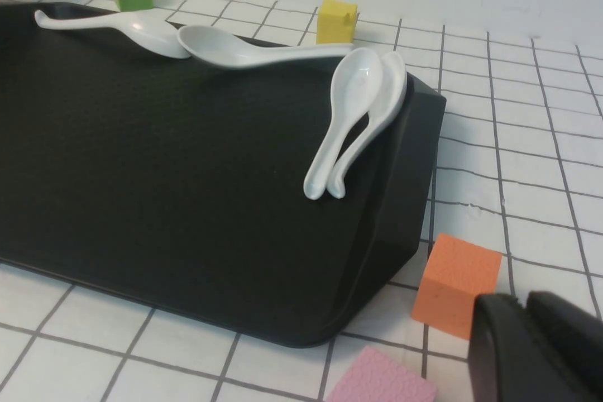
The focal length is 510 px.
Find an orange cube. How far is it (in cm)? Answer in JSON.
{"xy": [464, 264], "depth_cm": 27.1}
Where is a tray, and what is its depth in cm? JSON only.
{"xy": [132, 154], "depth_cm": 38.0}
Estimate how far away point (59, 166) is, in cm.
36.5
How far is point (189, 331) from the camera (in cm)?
27.3
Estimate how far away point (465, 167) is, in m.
0.40
